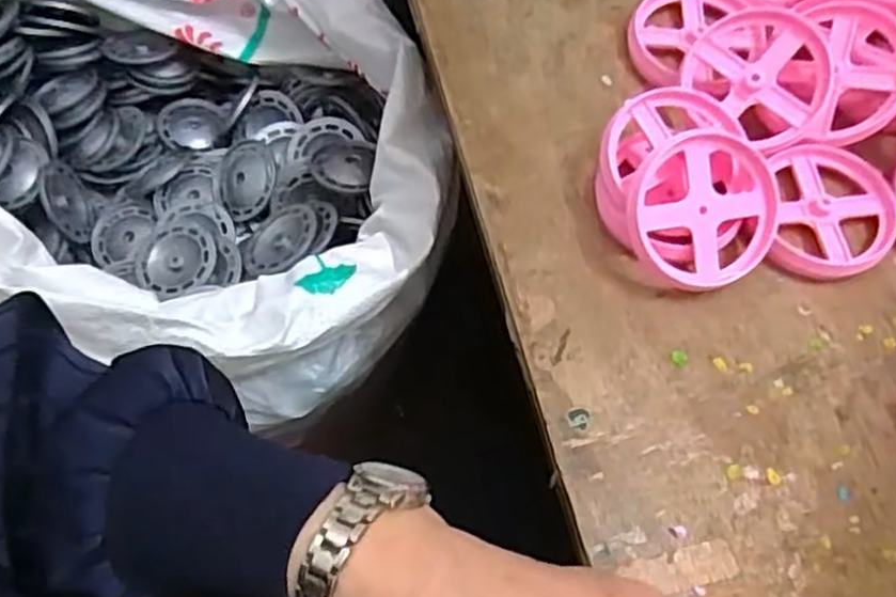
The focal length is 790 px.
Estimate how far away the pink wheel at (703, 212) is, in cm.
33.4
